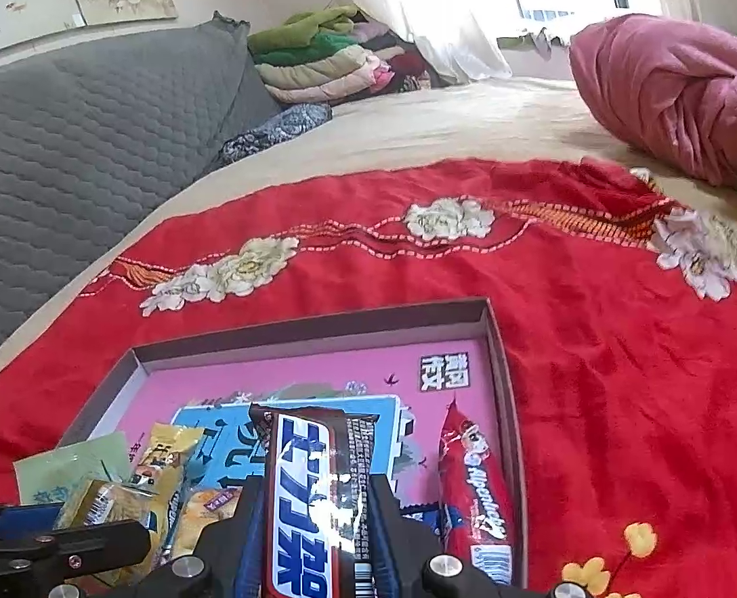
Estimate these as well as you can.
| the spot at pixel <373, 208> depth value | 49 centimeters. |
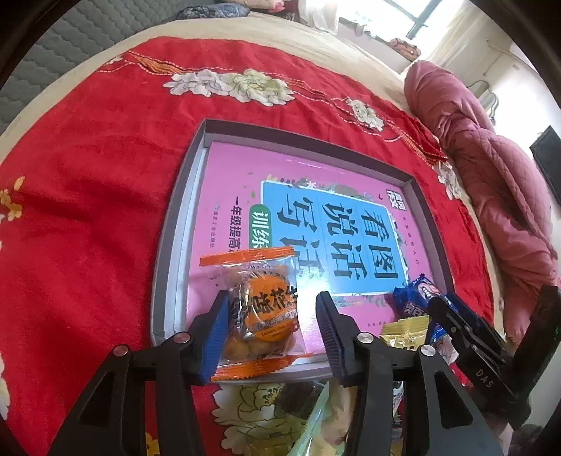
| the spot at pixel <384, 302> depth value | 19 centimeters. |
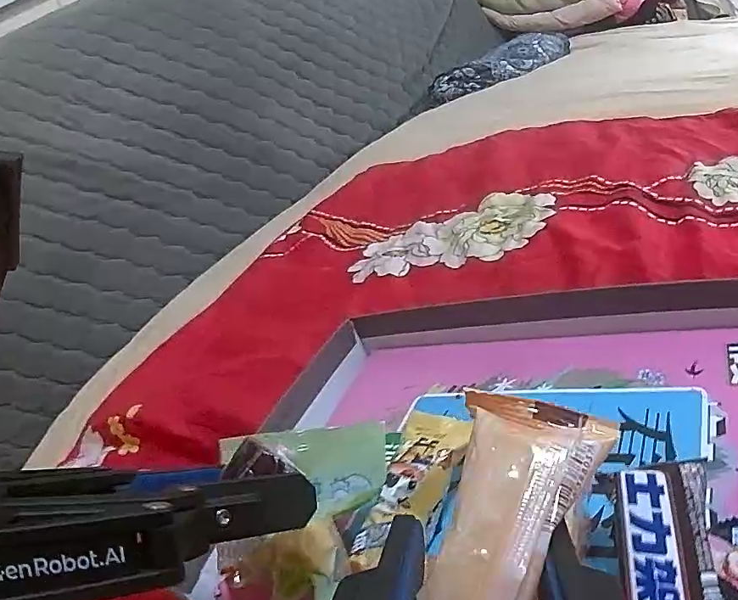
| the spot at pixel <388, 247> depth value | 52 centimeters. |
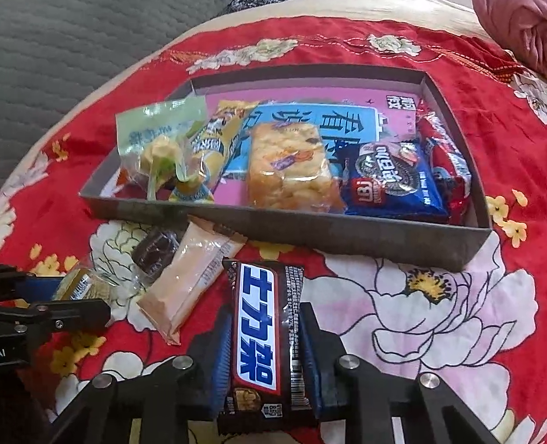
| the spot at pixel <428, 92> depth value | 23 centimeters. |
